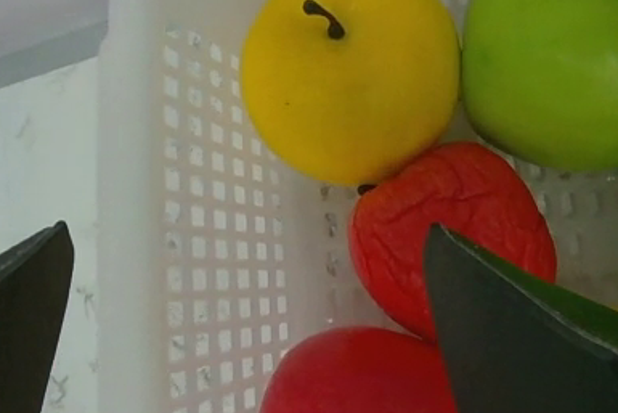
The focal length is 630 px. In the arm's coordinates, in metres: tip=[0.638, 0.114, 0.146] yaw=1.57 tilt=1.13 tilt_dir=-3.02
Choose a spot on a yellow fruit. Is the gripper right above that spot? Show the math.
Yellow fruit: pixel (347, 71)
Where the gripper would land: (323, 274)
Offset right in the image: about 0.022 m
Offset up in the image: about 0.060 m
Image right, in the arm's axes = (cos(yaw), sin(yaw)) = (cos(1.57), sin(1.57)) = (0.001, 1.000)
Image up, in the arm's axes = (-sin(yaw), cos(yaw)) = (-1.000, 0.001)
Move = offset right * image right + offset up * image up = 0.022 * (0.001, 1.000) + 0.060 * (-1.000, 0.001) = (-0.060, 0.022) m
Goal = tip + move = (0.638, 0.114) + (-0.060, 0.022) = (0.578, 0.136) m
Distance to move = sqrt((-0.060)^2 + 0.022^2) = 0.064 m
Lined up (within 0.02 m)? 0.064 >= 0.02, so no
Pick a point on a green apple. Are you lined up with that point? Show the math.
Green apple: pixel (585, 42)
Where the gripper would land: (323, 274)
Offset right in the image: about 0.091 m
Offset up in the image: about 0.059 m
Image right, in the arm's axes = (cos(yaw), sin(yaw)) = (cos(1.57), sin(1.57)) = (0.001, 1.000)
Image up, in the arm's axes = (-sin(yaw), cos(yaw)) = (-1.000, 0.001)
Move = offset right * image right + offset up * image up = 0.091 * (0.001, 1.000) + 0.059 * (-1.000, 0.001) = (-0.059, 0.091) m
Goal = tip + move = (0.638, 0.114) + (-0.059, 0.091) = (0.579, 0.205) m
Distance to move = sqrt((-0.059)^2 + 0.091^2) = 0.108 m
Lined up (within 0.02 m)? 0.108 >= 0.02, so no
